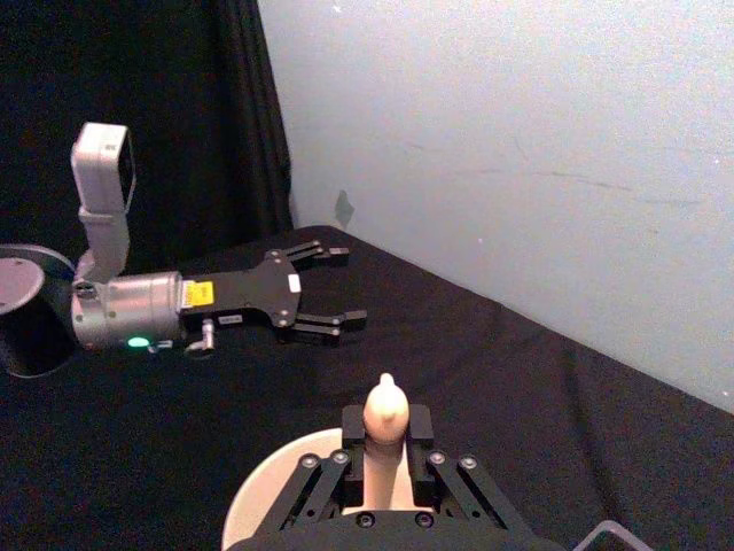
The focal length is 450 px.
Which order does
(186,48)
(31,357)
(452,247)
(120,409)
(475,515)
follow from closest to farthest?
(475,515), (31,357), (120,409), (452,247), (186,48)

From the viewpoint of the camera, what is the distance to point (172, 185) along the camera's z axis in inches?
35.18

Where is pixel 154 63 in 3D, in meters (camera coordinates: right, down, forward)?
(-0.384, -0.388, 0.818)

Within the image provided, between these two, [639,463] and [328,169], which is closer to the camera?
[639,463]

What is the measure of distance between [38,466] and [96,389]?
0.336ft

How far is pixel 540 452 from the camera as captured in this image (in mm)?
364

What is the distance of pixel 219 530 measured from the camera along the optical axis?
32.4 centimetres

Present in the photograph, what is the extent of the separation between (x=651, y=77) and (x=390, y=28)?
0.342 meters

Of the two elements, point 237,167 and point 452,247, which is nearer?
point 452,247

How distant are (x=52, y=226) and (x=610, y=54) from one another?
892 millimetres

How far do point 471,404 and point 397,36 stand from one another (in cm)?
46.4

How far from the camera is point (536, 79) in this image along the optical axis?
0.445 metres

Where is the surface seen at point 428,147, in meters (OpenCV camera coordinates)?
(0.085, -0.171, 0.602)

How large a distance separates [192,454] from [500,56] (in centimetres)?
48.9

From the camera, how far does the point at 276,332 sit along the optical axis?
1.173ft

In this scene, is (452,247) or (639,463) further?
(452,247)

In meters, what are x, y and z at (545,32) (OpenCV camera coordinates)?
(0.170, -0.229, 0.421)

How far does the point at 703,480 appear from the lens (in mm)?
329

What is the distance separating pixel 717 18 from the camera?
0.318 meters

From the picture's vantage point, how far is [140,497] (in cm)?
35.5

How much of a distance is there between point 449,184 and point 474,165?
5.3 cm

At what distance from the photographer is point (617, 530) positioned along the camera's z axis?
0.584ft

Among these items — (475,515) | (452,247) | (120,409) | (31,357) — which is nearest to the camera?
(475,515)
